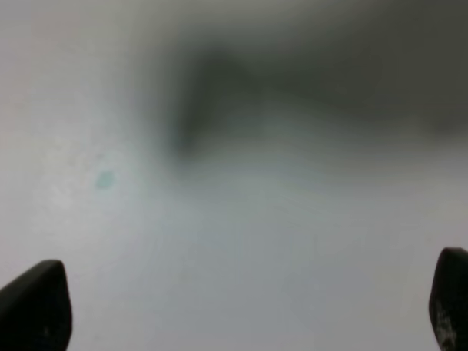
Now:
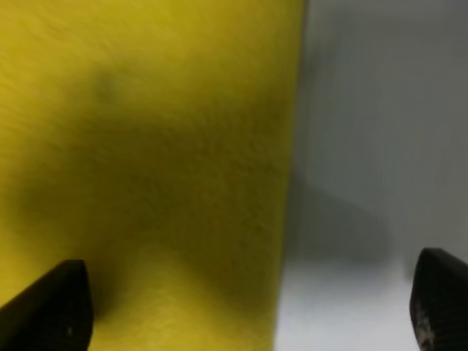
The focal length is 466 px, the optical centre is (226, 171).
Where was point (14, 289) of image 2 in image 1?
out of view
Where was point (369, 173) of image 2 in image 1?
out of view
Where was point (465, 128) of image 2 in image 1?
out of view
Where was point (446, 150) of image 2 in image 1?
out of view
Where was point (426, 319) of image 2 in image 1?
on the gripper
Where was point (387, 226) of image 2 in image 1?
out of view
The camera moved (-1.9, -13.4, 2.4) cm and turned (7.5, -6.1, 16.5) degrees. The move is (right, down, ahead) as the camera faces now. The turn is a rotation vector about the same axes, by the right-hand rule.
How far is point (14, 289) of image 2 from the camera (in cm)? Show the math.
Match in image 1: out of view, so can't triangulate
Depth by eye ≈ 11.6 cm
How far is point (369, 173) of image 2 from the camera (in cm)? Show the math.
Match in image 1: out of view, so can't triangulate
Depth by eye ≈ 11.8 cm
